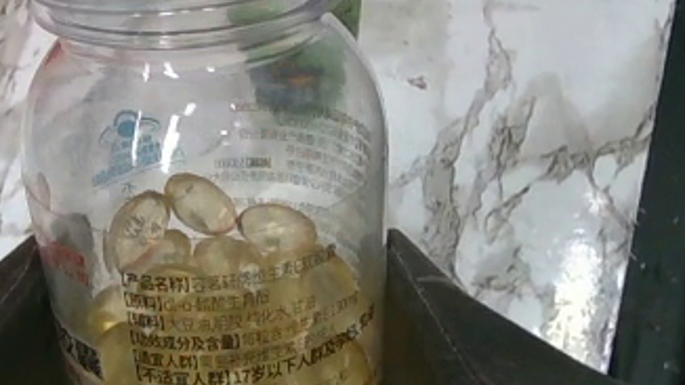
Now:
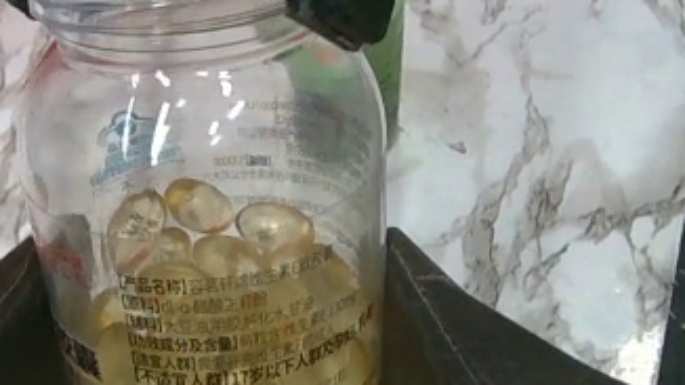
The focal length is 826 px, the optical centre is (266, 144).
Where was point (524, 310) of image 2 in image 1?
[484, 253]
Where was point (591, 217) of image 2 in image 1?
[553, 156]
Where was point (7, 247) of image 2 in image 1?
out of view
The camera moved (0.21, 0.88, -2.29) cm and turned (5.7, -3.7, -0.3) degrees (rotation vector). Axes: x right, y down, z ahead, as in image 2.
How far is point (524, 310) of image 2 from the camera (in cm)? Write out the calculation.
Same point in image 1: (484, 253)
Lens distortion: small
With the camera's turn undone = (484, 253) rotated by (-5.7, 3.7, 0.3) degrees = (546, 342)
Disparity in y = 342 - 310 = 32 px
Pixels from centre = 342 - 144 = 198 px
Depth = (focal length * move down - pixels from centre * move ahead) / disparity = (826 * 0.88 - 198 * (-2.29)) / 32 = (726.88 - (-453.42)) / 32 = 1180.3 / 32 = 36.9 cm
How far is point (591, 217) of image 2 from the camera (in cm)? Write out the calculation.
Same point in image 1: (553, 156)
Lens distortion: small
With the camera's turn undone = (553, 156) rotated by (-5.7, 3.7, 0.3) degrees = (616, 242)
Disparity in x = 616 - 591 = 25 px
Pixels from centre = 616 - 266 = 350 px
Depth = (focal length * move right - pixels from centre * move ahead) / disparity = (826 * 0.21 - 350 * (-2.29)) / 25 = (173.46 - (-801.5)) / 25 = 974.96 / 25 = 39.0 cm
